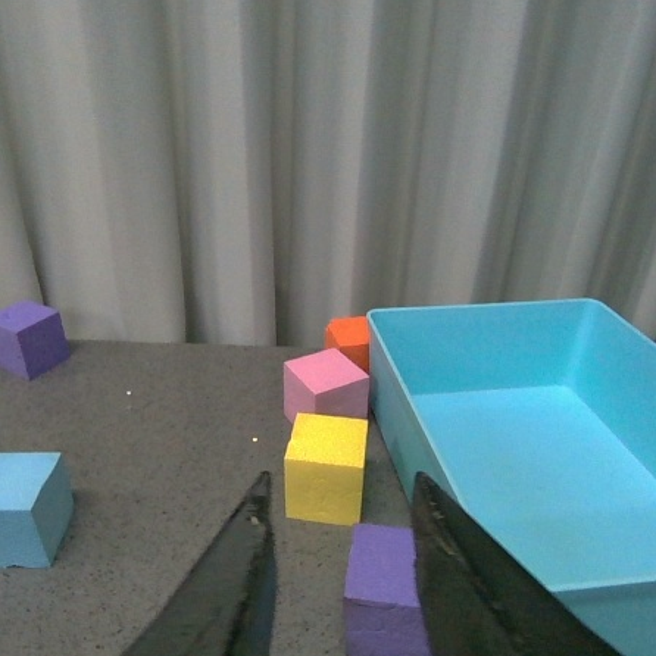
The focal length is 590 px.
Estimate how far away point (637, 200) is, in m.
0.64
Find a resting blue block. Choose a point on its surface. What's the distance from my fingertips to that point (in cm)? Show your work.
Where the fingertips would meet: pixel (327, 487), depth ≈ 10.0 cm
Resting blue block: pixel (13, 506), depth ≈ 39.4 cm
Ahead = object depth - fingertip depth = 39.4 - 10.0 = 29.4 cm
Right of the fingertips ≈ -18.9 cm
Down from the fingertips ≈ 8.0 cm
Straight-line distance = √(ahead² + right² + down²) = √(29.4² + (-18.9)² + 8.0²) = 35.9 cm
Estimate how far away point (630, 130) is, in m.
0.58
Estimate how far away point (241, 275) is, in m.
0.66
